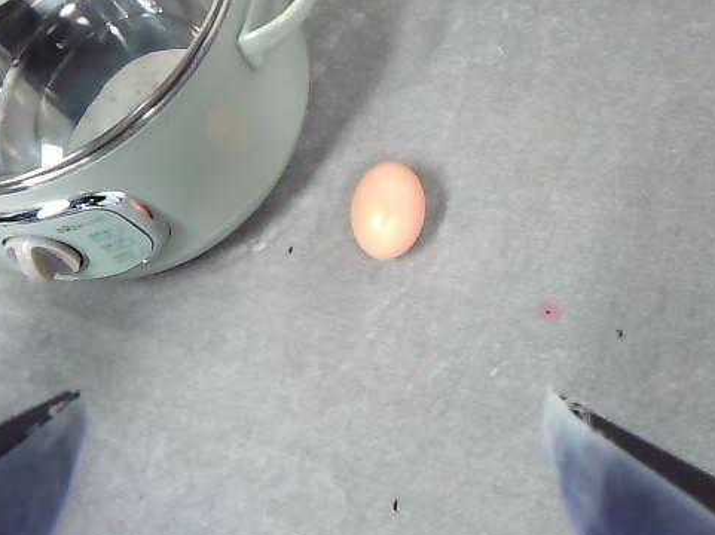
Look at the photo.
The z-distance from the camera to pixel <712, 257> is 0.353 metres.
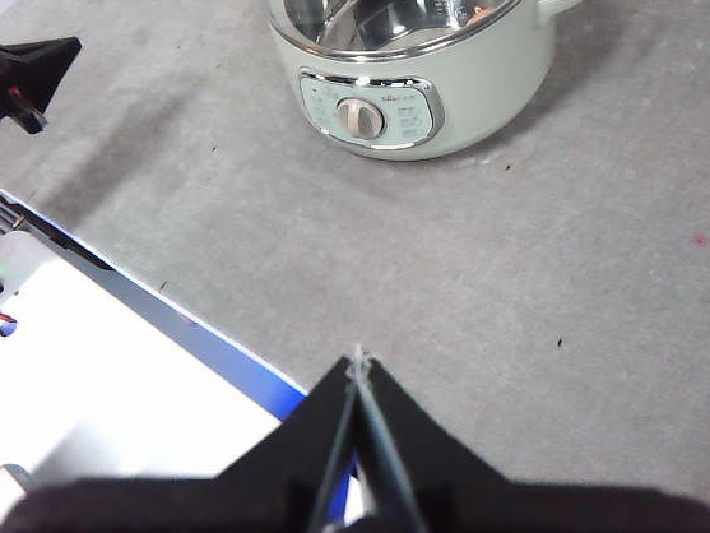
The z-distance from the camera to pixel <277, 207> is 0.535 metres.
